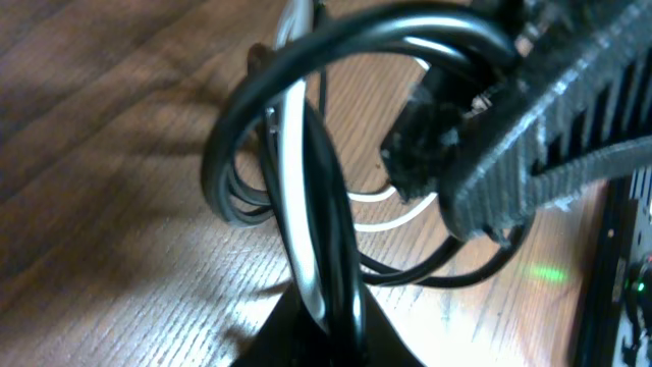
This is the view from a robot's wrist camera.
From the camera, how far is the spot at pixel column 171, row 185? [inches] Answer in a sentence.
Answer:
The depth is 5.5 inches.
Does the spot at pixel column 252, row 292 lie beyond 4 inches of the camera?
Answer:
Yes
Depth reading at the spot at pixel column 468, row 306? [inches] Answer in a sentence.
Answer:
It's about 9.2 inches away.
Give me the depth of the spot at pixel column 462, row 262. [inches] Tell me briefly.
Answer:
About 9.1 inches.
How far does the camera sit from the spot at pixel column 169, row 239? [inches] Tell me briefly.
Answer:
Estimated at 5.4 inches.
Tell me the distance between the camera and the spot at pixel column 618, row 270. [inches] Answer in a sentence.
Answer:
I'd estimate 12.5 inches.
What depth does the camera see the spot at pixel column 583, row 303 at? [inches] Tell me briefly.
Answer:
Maybe 12.7 inches.
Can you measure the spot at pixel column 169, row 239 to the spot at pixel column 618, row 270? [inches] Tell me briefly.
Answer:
Roughly 15.7 inches.
